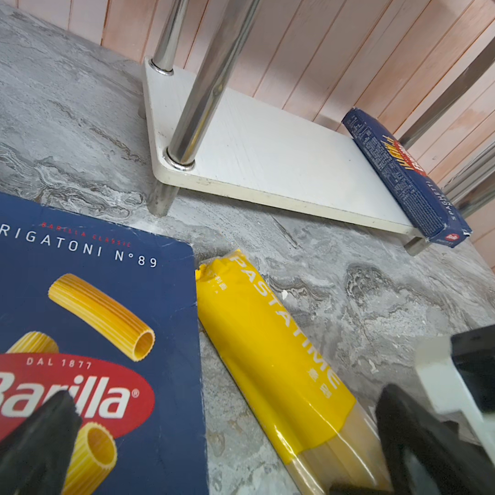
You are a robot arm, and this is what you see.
Is the spaghetti box near (416, 192) positioned nearer to the camera than the yellow bag near (321, 432), or farther away from it? Answer with closer or farther.
farther
The spaghetti box near (416, 192) is where the yellow bag near (321, 432) has to end up. Which way does it move, left or right?
right
On the screen, to get to the yellow bag near (321, 432), which vertical direction does the spaghetti box near (416, 192) need to take?
down
